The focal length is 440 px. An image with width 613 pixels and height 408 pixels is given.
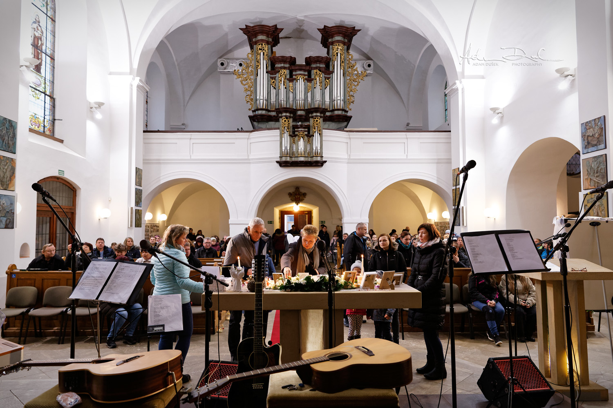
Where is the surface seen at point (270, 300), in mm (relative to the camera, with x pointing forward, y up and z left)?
(3551, -780, 289)

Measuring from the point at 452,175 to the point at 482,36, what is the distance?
3.61 metres

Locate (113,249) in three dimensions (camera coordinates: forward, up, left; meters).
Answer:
(7.90, -0.81, 3.46)

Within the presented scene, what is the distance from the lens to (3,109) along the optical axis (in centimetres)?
709

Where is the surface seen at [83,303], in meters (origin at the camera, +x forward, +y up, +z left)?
(6.13, -1.39, 3.10)

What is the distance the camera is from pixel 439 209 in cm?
1600

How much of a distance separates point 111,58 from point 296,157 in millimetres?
5355

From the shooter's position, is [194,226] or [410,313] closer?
[410,313]

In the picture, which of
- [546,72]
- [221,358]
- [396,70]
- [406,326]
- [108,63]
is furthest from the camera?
[396,70]

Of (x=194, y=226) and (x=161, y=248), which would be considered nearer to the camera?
(x=161, y=248)

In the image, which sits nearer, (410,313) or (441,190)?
(410,313)

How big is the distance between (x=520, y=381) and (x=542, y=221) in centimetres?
802

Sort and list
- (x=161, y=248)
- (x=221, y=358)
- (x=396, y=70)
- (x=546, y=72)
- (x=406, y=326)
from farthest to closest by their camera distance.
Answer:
(x=396, y=70)
(x=546, y=72)
(x=406, y=326)
(x=221, y=358)
(x=161, y=248)

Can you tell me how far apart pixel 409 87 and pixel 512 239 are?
1392 centimetres

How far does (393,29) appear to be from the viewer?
14484mm

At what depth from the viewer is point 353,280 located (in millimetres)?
3963

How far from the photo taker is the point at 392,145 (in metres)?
12.5

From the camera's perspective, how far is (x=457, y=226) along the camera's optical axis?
459 inches

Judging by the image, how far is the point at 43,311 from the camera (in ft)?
19.0

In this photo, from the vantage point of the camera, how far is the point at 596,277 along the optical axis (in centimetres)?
351

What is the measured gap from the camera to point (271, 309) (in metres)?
3.50

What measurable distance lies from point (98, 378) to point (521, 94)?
982 cm

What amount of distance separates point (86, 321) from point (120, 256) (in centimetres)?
102
